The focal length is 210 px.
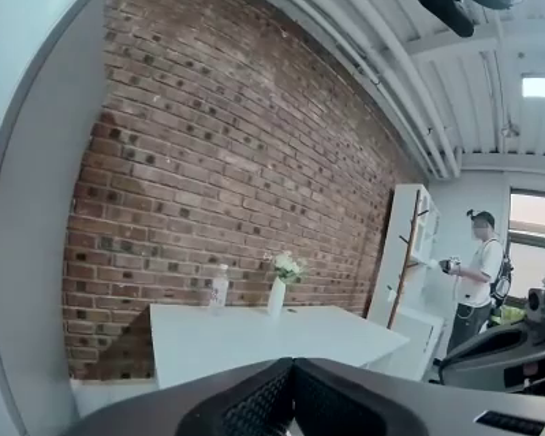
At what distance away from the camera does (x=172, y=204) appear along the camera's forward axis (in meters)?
0.81

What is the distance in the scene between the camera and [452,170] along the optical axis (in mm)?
2069

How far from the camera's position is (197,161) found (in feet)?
2.83

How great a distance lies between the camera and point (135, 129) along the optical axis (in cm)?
71.9

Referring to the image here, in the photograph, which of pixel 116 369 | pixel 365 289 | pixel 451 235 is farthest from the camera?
pixel 451 235

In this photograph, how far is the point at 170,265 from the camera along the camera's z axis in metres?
0.80

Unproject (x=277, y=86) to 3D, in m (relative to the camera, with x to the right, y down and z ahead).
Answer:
(0.021, -0.724, 1.078)

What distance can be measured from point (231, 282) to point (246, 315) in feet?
0.57

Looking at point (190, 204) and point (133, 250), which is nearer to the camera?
point (133, 250)

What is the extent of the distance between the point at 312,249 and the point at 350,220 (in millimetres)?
439

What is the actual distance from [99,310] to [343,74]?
2.01m

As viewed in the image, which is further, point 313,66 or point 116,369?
point 313,66

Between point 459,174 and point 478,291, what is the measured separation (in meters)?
1.71

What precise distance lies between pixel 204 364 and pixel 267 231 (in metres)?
0.71

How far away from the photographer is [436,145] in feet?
6.20

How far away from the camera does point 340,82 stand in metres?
1.38

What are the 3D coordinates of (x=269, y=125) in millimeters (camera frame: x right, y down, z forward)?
(-18, -483, 1059)

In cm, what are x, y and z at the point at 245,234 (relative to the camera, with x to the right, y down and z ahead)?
(-13.3, 7.8, 99.9)

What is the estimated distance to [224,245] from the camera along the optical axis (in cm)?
94.0

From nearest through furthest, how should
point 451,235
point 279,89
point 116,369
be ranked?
point 116,369 → point 279,89 → point 451,235

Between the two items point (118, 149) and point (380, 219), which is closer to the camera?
point (118, 149)

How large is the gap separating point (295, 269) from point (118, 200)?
0.79 meters

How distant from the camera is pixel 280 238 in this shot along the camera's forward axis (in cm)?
112.0
